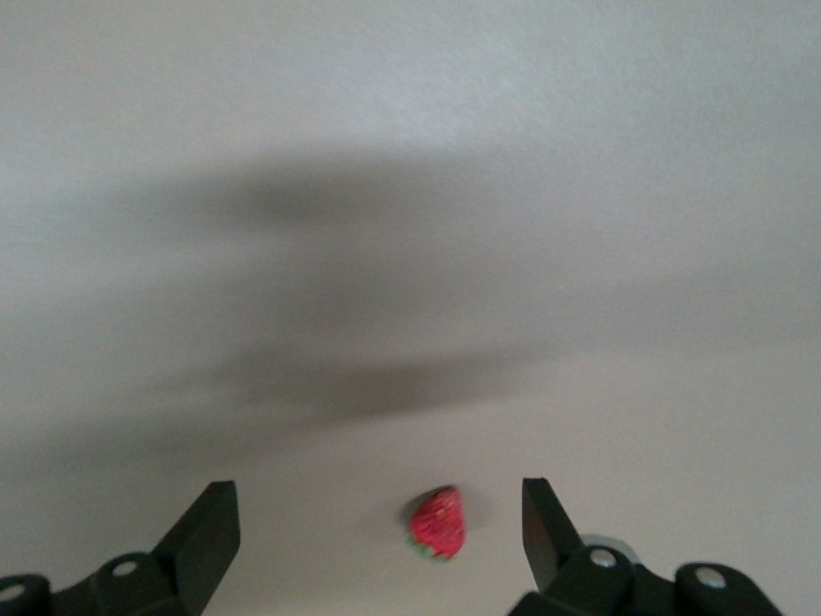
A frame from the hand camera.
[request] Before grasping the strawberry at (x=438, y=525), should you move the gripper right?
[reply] yes
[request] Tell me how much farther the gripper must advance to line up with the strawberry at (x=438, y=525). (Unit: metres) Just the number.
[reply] 0.10
